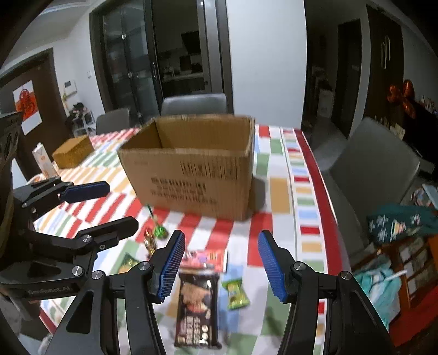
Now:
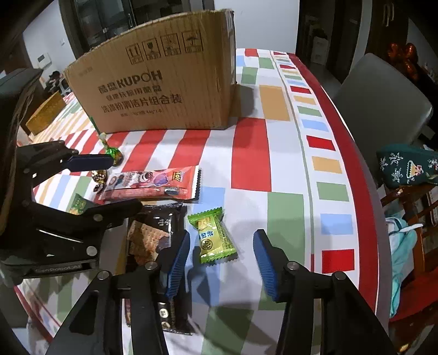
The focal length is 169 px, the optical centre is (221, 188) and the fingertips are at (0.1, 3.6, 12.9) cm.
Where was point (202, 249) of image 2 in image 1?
[230, 301]
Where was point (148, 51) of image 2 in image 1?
[198, 171]
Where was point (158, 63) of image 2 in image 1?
[204, 180]
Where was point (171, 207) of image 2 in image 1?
[211, 276]
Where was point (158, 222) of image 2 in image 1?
[203, 285]
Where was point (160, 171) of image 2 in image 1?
[201, 252]
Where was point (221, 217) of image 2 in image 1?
[241, 283]
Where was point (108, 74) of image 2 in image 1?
[162, 173]
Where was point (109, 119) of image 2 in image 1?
[154, 199]
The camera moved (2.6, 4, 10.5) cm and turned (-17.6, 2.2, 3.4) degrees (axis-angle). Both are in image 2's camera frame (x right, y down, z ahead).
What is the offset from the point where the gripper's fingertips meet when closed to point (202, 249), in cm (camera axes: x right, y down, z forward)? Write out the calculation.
Same point in image 1: (230, 301)
Lens distortion: too large to triangulate
Estimated depth ≈ 12.8 cm
Right of the camera ≈ -1.5 cm
Down from the camera ≈ 4.9 cm
From the fingertips = (right, down, depth) - fingertips = (-1.5, 4.9, 12.8) - (0.1, 3.6, 12.9) = (-1.6, 1.3, -0.1) cm
Between the fingers? maybe
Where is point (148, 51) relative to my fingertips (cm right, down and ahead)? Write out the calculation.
Same point in image 1: (198, 171)
Lens distortion: too large to triangulate
Estimated depth ≈ 11.2 cm
Right of the camera ≈ -7.1 cm
Down from the camera ≈ -13.3 cm
From the fingertips = (right, down, depth) - fingertips = (-7.1, -13.3, 11.2) - (0.1, 3.6, 12.9) = (-7.2, -16.9, -1.7) cm
Between the fingers? no
